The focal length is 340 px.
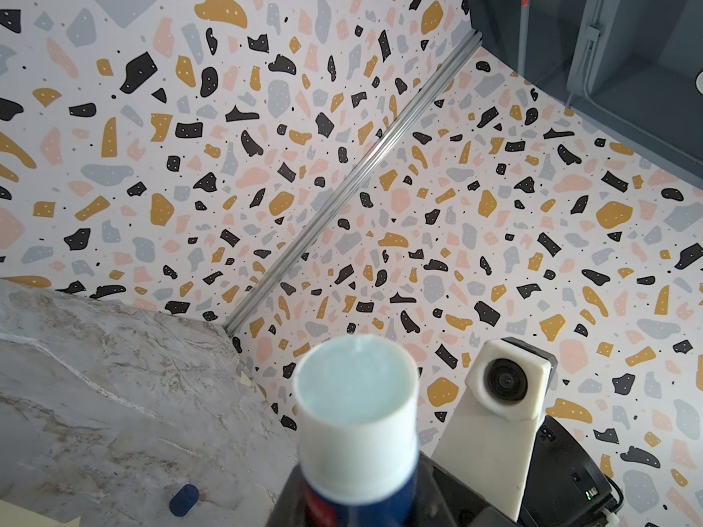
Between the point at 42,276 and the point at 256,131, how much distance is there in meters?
0.41

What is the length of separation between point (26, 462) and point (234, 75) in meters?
0.55

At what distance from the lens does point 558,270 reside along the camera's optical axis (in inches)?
27.51

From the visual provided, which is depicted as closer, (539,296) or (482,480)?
(482,480)

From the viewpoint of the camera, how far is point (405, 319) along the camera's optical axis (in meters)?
0.78

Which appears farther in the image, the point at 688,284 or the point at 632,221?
the point at 632,221

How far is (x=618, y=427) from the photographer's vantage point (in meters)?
0.58

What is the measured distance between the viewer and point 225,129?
0.63 meters

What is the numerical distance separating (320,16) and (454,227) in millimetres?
466

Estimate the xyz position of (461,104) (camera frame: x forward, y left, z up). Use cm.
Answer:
(86.7, -27.4, 36.2)

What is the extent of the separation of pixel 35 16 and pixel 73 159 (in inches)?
6.23

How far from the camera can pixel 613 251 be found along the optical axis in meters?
0.68

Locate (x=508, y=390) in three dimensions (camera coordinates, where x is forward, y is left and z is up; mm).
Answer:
(165, -79, -60)

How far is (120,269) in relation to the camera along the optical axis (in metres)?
0.65

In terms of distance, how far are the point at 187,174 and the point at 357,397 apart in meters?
0.66

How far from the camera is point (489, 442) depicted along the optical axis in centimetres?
16.5

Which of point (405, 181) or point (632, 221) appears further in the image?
point (405, 181)

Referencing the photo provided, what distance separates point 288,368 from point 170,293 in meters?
0.31

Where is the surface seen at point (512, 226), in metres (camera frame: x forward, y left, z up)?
(0.755, -0.361, 0.074)

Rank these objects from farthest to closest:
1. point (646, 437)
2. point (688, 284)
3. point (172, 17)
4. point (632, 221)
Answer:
point (632, 221)
point (688, 284)
point (646, 437)
point (172, 17)

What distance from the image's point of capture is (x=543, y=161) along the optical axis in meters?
0.77

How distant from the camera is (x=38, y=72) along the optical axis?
443 millimetres

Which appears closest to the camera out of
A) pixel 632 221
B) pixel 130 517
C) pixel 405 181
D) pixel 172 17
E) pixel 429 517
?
pixel 429 517
